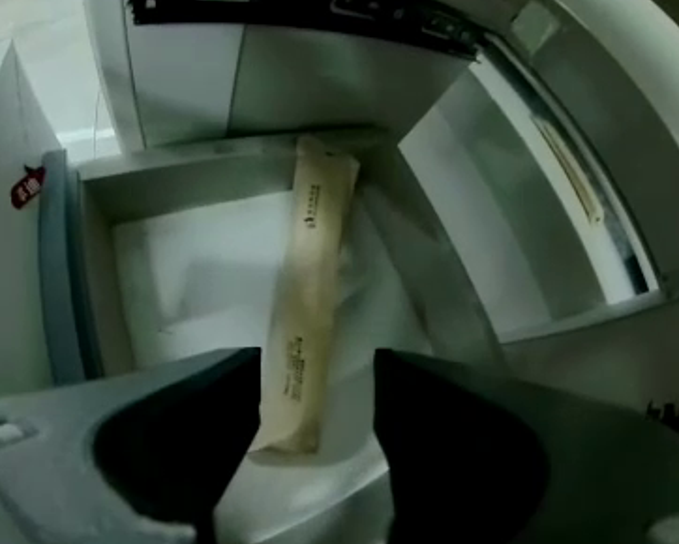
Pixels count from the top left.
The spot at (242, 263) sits one hundred eighty-nine millimetres from the camera.
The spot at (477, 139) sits three hundred eighty-seven millimetres from the camera.
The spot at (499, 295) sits four hundred thirty-six millimetres from the camera.
